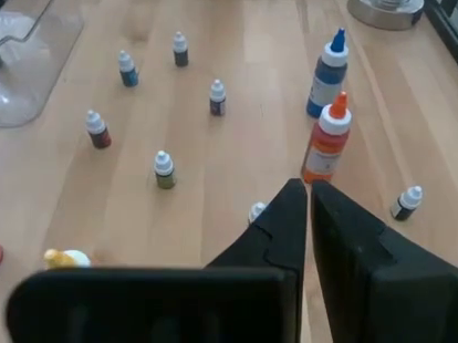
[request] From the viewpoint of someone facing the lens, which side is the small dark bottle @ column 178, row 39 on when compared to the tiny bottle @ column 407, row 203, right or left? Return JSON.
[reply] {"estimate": "right"}
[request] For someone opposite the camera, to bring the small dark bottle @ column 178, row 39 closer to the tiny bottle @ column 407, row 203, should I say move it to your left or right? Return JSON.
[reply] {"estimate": "left"}
